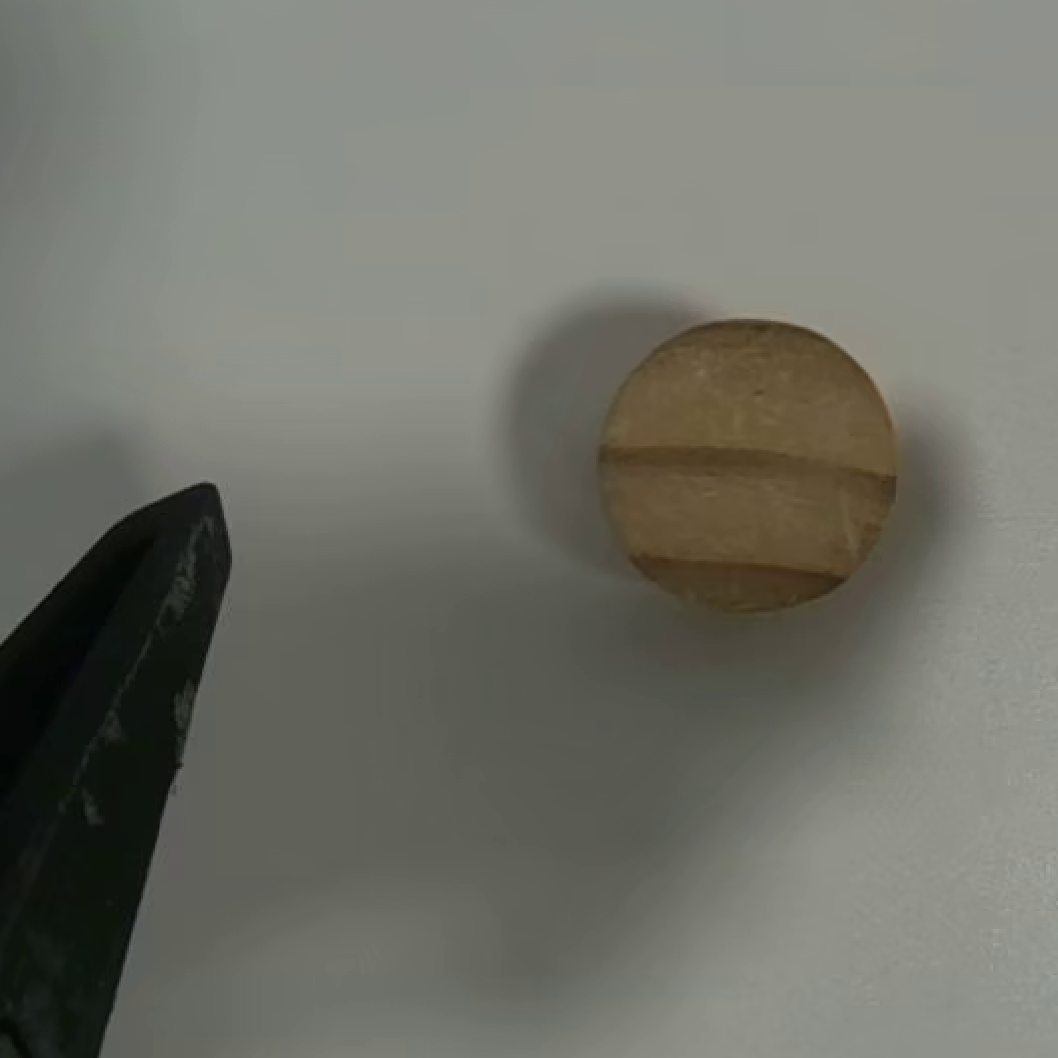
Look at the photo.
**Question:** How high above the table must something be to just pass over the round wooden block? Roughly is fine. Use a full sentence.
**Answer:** Measured up from the table, the highest point of the round wooden block is at 26 millimetres.

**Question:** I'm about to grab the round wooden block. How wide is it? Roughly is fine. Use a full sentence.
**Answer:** To grasp the round wooden block, the gripper must open about 32 millimetres.

